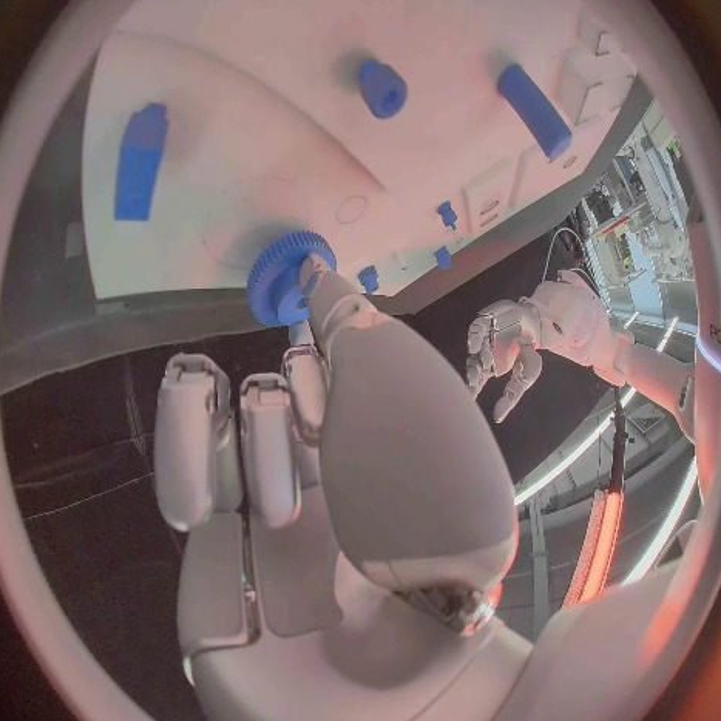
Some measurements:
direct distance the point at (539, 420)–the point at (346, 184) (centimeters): 149.5
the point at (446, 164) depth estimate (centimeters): 10.6
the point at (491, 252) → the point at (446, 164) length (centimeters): 41.1
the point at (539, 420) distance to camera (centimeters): 100.3
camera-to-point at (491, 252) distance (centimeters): 41.2
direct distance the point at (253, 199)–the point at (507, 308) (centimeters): 31.3
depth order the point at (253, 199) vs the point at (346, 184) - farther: point at (346, 184)
